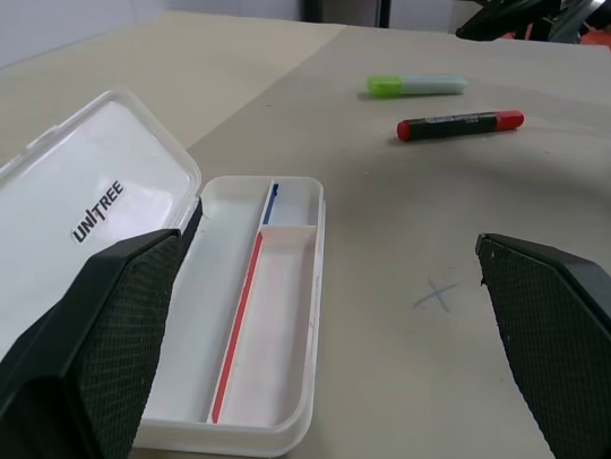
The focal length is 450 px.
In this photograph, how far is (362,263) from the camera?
0.872 ft

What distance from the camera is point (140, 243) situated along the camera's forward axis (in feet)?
0.284

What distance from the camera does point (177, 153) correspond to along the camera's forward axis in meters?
0.303

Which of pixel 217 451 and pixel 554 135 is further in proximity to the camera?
pixel 554 135

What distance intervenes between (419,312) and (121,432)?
18.3 cm

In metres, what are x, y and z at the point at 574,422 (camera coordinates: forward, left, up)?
(0.069, -0.042, -0.030)

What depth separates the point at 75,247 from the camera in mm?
208

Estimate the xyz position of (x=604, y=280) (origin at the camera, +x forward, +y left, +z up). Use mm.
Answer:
(72, -48, -8)

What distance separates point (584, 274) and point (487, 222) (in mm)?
236

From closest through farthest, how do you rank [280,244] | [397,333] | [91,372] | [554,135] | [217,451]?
1. [91,372]
2. [217,451]
3. [397,333]
4. [280,244]
5. [554,135]

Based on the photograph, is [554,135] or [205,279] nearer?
[205,279]

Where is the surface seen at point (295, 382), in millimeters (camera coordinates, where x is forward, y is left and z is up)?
(198, 4, -67)

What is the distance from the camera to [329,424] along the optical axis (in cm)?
18.5

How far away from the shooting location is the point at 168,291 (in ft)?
0.306

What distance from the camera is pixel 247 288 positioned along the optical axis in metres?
0.242

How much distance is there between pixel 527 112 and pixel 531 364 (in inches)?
17.46

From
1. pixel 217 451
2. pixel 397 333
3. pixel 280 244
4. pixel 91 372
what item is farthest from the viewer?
pixel 280 244

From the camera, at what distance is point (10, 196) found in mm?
192

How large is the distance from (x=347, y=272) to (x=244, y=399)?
3.79 inches

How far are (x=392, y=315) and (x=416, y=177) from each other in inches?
5.84

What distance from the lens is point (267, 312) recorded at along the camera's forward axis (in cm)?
23.2

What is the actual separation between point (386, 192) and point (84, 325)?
0.932ft

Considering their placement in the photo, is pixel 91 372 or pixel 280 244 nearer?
pixel 91 372
